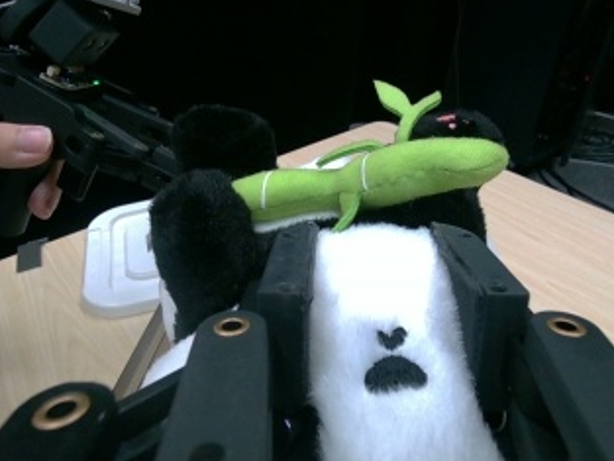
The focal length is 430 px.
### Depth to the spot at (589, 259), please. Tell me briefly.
The camera is 0.415 m from the spot at (589, 259).

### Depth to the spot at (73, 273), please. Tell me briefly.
The camera is 0.425 m from the spot at (73, 273).

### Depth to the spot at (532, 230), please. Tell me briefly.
The camera is 0.456 m from the spot at (532, 230).

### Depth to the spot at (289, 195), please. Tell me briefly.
The camera is 0.128 m from the spot at (289, 195).

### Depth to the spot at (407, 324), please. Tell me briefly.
The camera is 0.084 m from the spot at (407, 324).

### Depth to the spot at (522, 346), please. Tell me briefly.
The camera is 0.070 m from the spot at (522, 346).

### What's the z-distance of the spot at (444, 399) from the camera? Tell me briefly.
0.077 m or so.

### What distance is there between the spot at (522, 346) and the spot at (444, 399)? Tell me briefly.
They're about 0.017 m apart.

